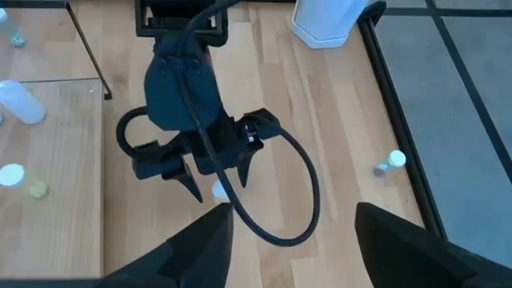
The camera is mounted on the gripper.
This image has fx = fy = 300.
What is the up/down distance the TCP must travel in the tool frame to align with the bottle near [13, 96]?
It's 6 mm up.
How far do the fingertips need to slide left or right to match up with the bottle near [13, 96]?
Estimate: 328 mm left.
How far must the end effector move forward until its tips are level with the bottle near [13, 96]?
Still 286 mm.
